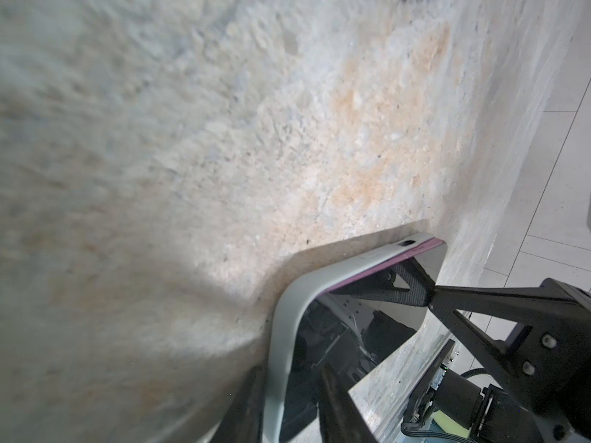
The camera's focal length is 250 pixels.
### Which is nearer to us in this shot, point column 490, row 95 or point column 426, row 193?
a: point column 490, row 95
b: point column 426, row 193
b: point column 426, row 193

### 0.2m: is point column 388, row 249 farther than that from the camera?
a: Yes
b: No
b: No

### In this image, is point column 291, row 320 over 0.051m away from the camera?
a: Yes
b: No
a: Yes

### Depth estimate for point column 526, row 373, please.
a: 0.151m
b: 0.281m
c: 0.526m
a: 0.151m

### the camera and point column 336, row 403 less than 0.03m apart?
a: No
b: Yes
a: No

